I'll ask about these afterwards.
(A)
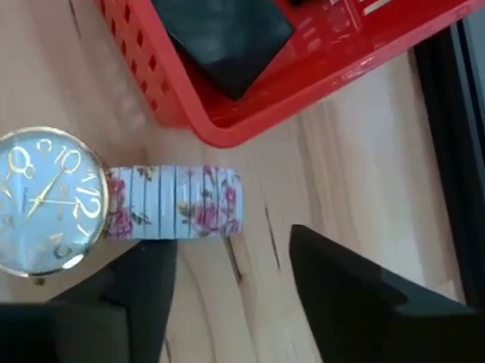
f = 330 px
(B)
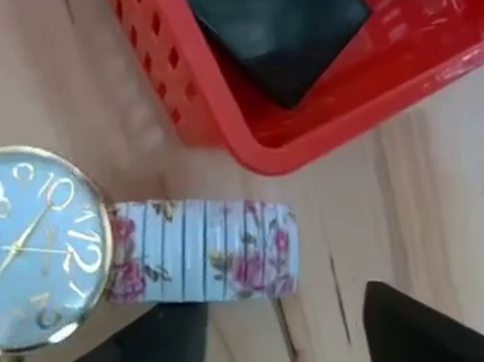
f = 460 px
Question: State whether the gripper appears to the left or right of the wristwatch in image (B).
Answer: right

